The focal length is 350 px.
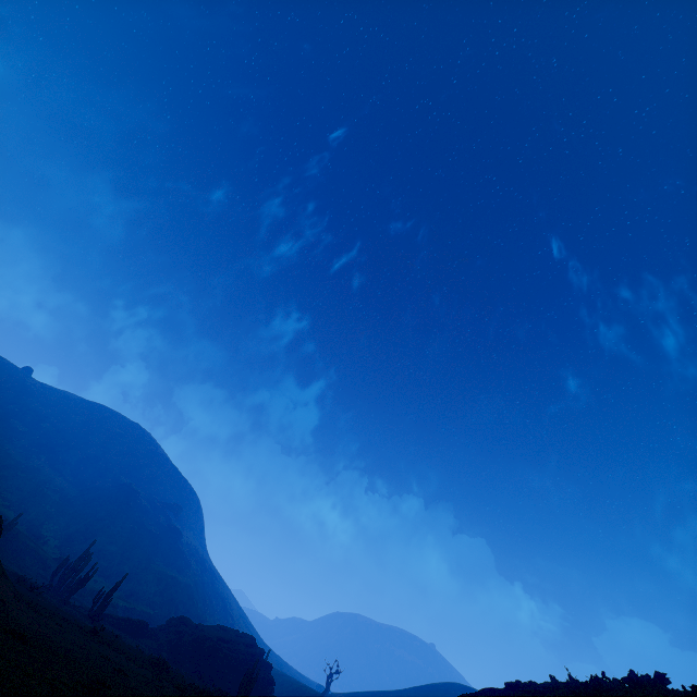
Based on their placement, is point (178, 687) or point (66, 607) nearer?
point (178, 687)

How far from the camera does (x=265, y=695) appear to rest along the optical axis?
39.1 m

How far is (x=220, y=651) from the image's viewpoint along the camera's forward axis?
36781 mm

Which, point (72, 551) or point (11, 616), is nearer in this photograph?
point (11, 616)

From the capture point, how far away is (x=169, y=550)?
260 ft

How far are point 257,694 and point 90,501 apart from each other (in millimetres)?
61562

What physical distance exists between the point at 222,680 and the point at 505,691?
119ft

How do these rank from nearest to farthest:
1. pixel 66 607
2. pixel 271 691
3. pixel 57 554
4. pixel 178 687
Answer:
pixel 178 687
pixel 66 607
pixel 271 691
pixel 57 554

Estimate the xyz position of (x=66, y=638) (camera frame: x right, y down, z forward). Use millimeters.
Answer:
(-11076, 11419, 13711)

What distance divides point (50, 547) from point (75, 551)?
443cm

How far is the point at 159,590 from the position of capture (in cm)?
6581

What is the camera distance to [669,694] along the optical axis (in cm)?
697

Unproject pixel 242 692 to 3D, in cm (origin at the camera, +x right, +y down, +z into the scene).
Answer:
(-807, 2613, 2650)

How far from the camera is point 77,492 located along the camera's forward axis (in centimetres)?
7875

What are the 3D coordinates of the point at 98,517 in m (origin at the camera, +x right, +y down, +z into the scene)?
(-52.76, 35.75, 73.56)

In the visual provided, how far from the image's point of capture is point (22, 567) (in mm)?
43719

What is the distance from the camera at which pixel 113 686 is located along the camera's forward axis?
10.1m

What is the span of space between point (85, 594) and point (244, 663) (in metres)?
28.4

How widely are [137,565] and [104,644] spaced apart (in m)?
63.2

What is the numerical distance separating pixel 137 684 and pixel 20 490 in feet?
259

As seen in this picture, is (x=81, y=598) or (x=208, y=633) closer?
(x=208, y=633)

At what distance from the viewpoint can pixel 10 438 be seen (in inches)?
3063

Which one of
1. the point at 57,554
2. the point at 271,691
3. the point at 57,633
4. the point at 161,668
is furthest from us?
the point at 57,554
